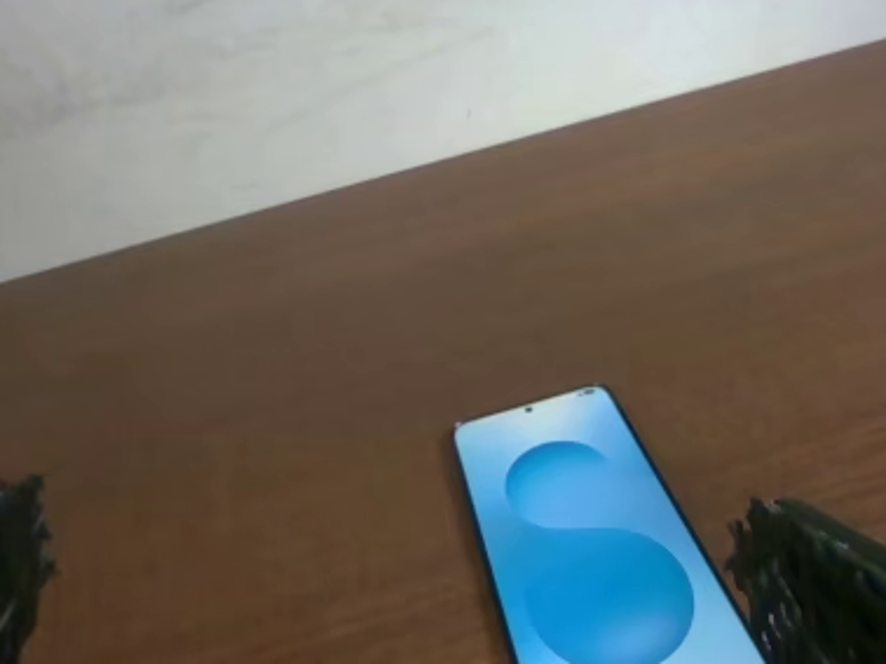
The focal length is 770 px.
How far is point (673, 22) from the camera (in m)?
0.613
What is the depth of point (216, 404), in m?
0.420
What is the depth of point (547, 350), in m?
0.394
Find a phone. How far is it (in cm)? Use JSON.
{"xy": [617, 604], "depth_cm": 26.2}
